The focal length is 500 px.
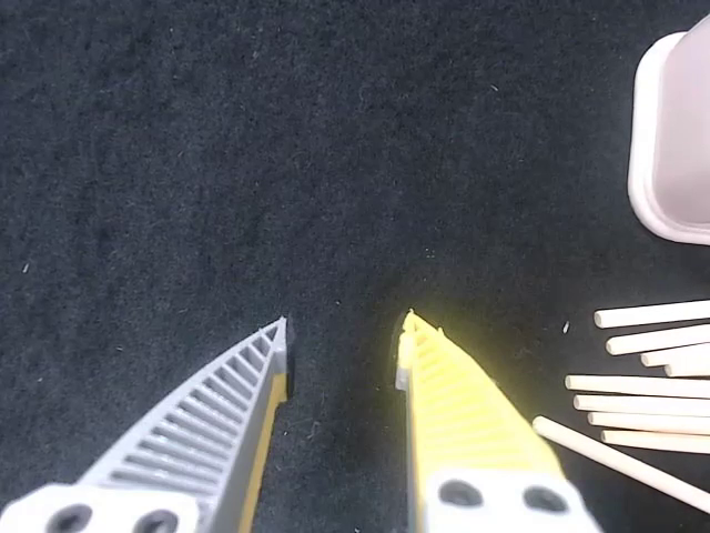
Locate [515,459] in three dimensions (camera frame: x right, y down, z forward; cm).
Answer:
(2.9, 3.4, 8.6)

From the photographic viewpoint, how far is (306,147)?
174mm

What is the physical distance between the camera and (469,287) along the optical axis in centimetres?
16.8

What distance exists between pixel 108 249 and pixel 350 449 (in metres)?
0.103

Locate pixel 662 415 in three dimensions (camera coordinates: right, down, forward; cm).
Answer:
(10.2, 5.0, 16.1)

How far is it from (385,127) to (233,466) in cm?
12.5

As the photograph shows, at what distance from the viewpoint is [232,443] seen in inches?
3.56

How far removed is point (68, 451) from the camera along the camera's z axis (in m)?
0.162

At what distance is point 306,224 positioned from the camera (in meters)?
0.170

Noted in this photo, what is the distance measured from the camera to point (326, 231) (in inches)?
6.70

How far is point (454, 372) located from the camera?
4.34 inches

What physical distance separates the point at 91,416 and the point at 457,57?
172mm

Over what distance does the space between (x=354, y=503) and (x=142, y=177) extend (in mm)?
128

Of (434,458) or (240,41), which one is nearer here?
(434,458)

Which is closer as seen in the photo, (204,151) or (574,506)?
(574,506)

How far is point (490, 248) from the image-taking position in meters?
0.169
